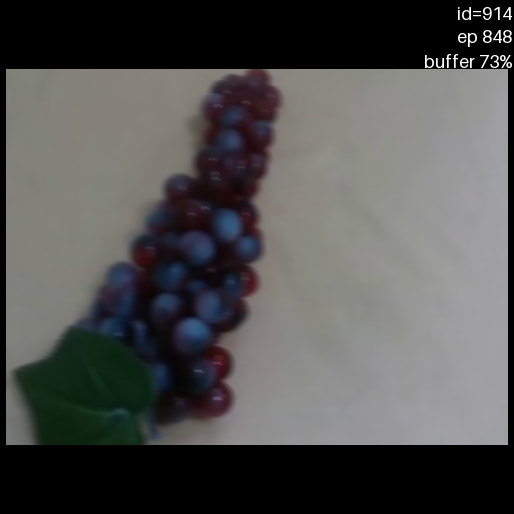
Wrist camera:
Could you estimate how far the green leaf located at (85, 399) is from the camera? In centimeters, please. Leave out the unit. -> 36.3
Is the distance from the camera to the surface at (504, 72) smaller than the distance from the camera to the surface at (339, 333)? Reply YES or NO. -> NO
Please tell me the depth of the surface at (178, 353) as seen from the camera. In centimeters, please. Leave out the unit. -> 35.8
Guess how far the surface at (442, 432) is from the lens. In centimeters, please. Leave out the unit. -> 37.2
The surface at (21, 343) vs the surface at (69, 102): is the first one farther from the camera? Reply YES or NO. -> NO
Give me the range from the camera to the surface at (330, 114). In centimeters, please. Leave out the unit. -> 49.7
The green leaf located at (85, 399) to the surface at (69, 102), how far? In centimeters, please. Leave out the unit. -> 22.7
